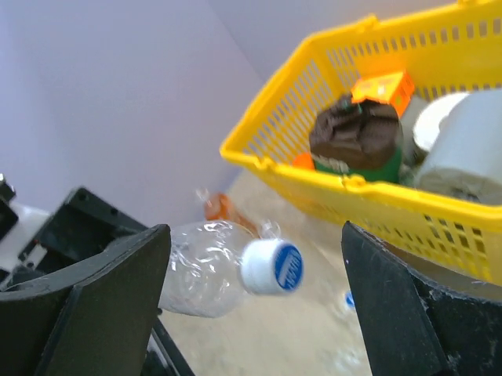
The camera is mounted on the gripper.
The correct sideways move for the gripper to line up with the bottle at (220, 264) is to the left.
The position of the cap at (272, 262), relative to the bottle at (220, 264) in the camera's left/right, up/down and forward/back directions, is 1.1 in right, 0.2 in up and 0.8 in back.
